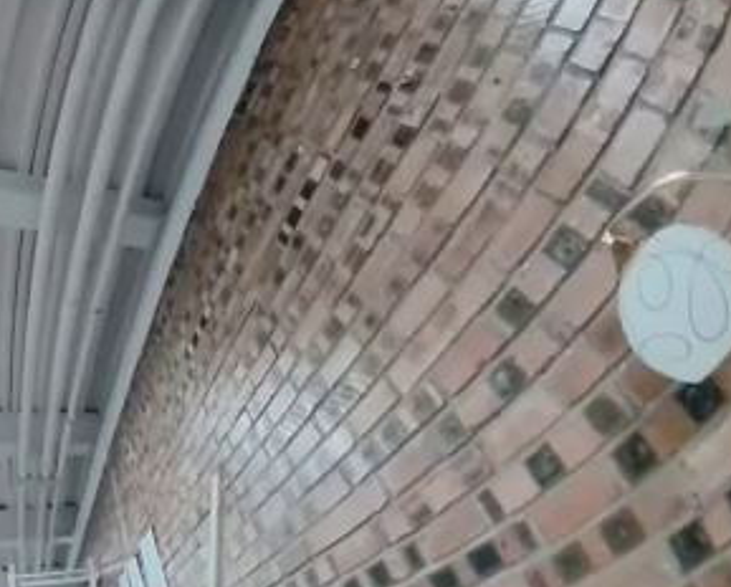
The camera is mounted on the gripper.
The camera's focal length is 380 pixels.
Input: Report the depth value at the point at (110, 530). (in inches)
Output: Approx. 64 inches.
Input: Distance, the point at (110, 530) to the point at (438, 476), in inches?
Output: Approx. 87 inches.
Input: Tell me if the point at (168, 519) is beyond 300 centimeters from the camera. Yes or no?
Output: No.
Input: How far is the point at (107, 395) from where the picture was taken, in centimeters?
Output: Approx. 225 centimeters.
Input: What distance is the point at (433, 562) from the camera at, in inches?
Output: Approx. 21 inches.
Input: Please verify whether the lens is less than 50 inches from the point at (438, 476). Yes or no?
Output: Yes.
